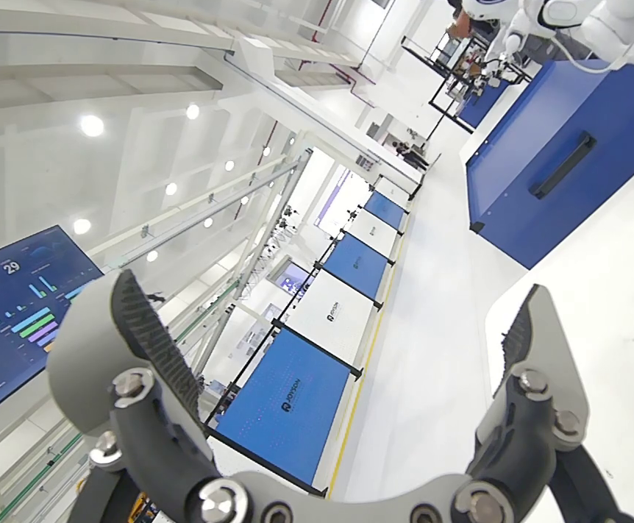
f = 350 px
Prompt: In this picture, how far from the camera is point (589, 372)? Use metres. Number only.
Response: 0.398

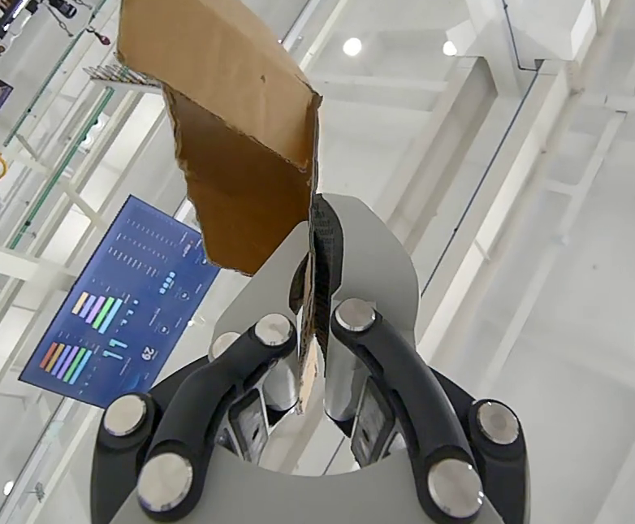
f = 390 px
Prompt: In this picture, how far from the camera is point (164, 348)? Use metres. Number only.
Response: 3.455

